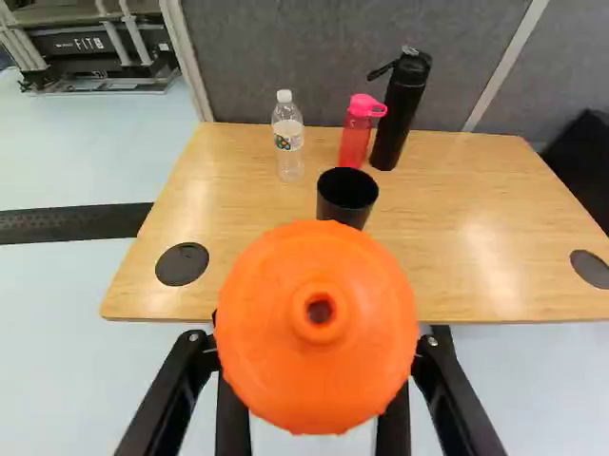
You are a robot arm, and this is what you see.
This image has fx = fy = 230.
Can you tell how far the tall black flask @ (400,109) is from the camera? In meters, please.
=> About 0.485 m.
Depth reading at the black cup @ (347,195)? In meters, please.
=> About 0.390 m.
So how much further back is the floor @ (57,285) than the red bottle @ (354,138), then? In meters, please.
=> About 0.616 m.
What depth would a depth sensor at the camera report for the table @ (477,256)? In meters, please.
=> About 0.466 m.
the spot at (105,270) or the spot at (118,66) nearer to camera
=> The spot at (105,270).
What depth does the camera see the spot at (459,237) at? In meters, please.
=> About 0.495 m.
